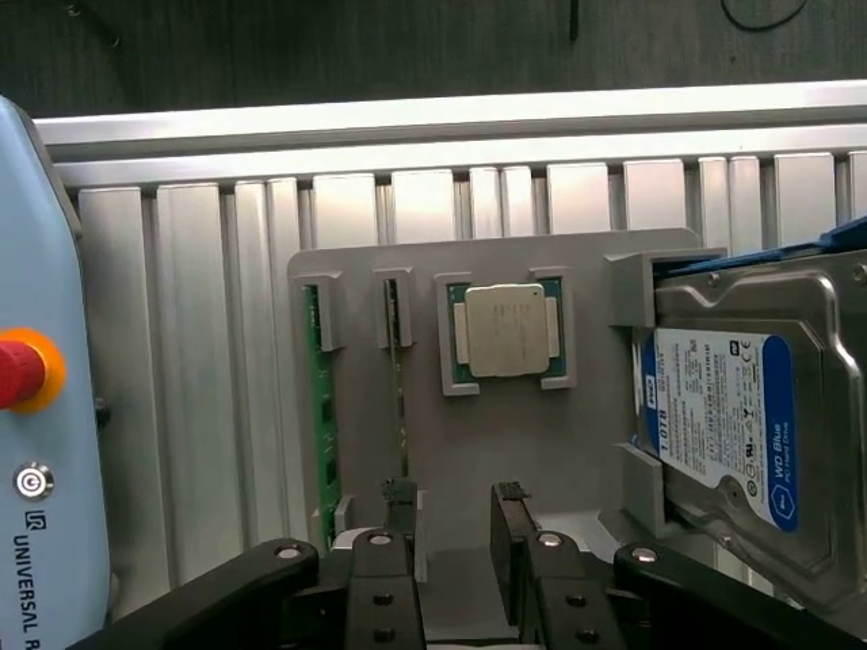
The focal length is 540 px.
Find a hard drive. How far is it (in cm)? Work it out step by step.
Location: (753, 355)
Opposite edges: (751, 266), (751, 565)
Apparent size = 565 - 266 = 299 px
Real size ≈ 9.9 cm
Depth = focal length * real size / apparent size = 540 * 9.9 / 299 = 17.9 cm
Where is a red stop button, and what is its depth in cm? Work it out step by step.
Location: (22, 366)
Opposite edges: (23, 343), (23, 400)
Apparent size = 400 - 343 = 57 px
Real size ≈ 2.4 cm
Depth = focal length * real size / apparent size = 540 * 2.4 / 57 = 22.7 cm
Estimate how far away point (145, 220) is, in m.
0.273
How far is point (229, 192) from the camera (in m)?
0.276
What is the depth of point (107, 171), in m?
0.268
